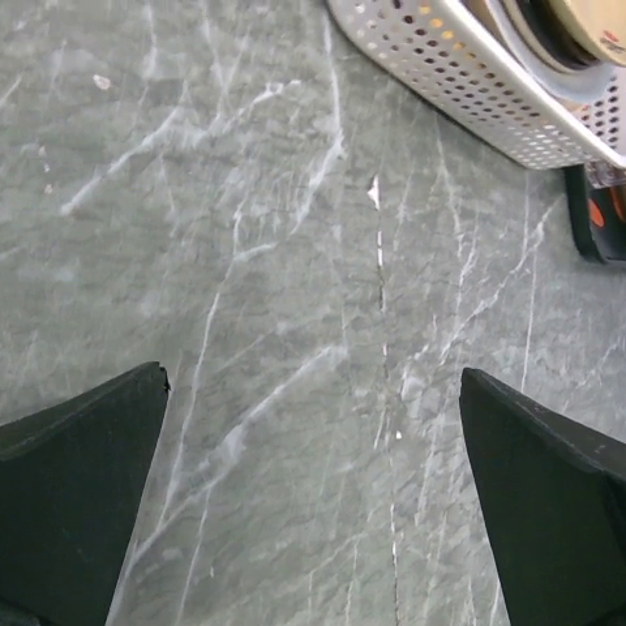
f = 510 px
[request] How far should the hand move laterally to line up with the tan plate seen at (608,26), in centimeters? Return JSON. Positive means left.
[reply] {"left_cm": -19.7}
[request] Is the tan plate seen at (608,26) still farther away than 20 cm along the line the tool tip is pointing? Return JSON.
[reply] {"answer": true}
